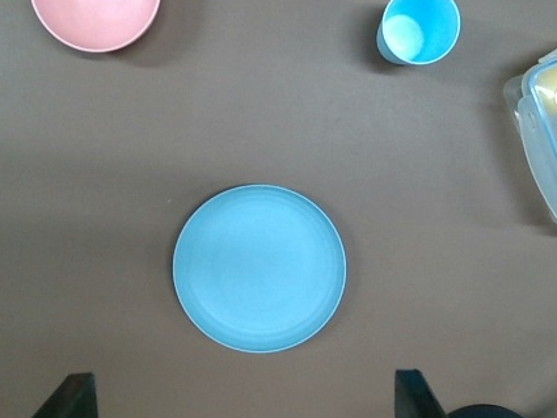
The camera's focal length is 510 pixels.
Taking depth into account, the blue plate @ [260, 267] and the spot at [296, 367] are 13.5 cm apart.
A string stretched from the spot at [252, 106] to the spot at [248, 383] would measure 33.8 cm.
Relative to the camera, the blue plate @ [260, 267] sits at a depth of 60.8 cm.
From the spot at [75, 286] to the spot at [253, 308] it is 21.7 cm.
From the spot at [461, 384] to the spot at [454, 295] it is 11.6 cm.
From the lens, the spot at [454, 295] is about 61.7 cm away.
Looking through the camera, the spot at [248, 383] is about 63.4 cm away.
